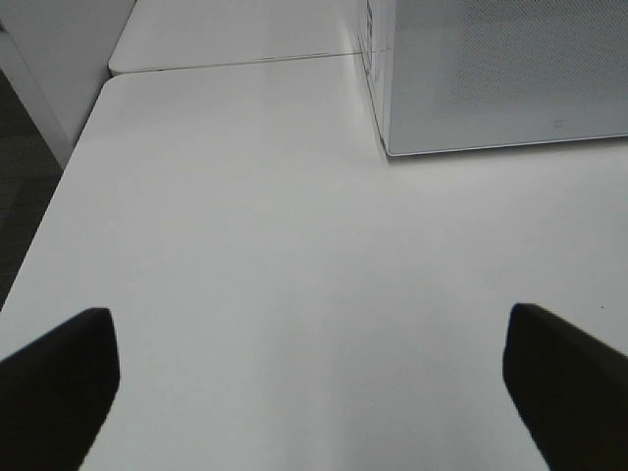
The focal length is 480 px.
- Work out how much the end effector should move sideways and vertically to point at the microwave at [467, 74]. In centimetres, please. Reply in plain English.
- 14.8 cm right and 3.4 cm up to line up with the microwave at [467, 74].
- How far ahead of your fingertips is the microwave at [467, 74], counting only the way the gripper faces (centimetres)? Reply in plain English.
- Around 36.0 cm to go.
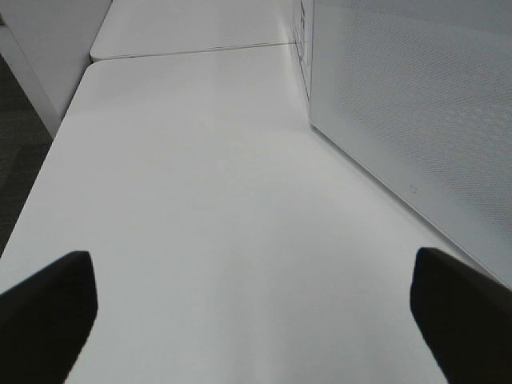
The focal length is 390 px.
- Work out how much the end effector should move sideways and vertically to point at the white microwave at [408, 79]. In centimetres, please. Reply in plain English.
- 14.1 cm right and 2.6 cm up to line up with the white microwave at [408, 79].
- How far ahead of your fingertips is the white microwave at [408, 79], counting only the way the gripper faces (centimetres)? Reply in plain English.
- Around 25.7 cm to go.
